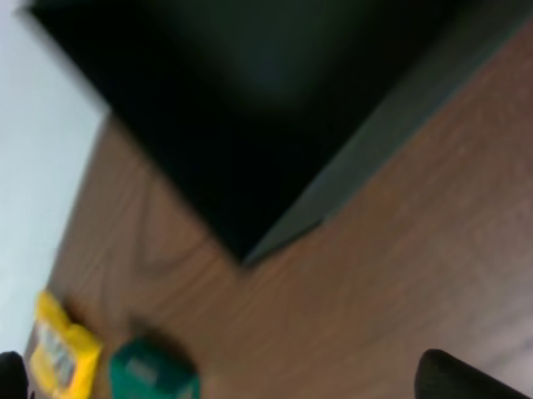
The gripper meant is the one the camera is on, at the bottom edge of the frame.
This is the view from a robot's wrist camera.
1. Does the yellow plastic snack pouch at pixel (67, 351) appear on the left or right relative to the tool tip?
Left.
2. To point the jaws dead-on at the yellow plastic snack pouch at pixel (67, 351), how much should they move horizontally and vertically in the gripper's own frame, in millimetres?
Left 169 mm / down 251 mm.
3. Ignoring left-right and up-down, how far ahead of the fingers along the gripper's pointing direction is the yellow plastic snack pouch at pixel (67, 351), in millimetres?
303 mm.
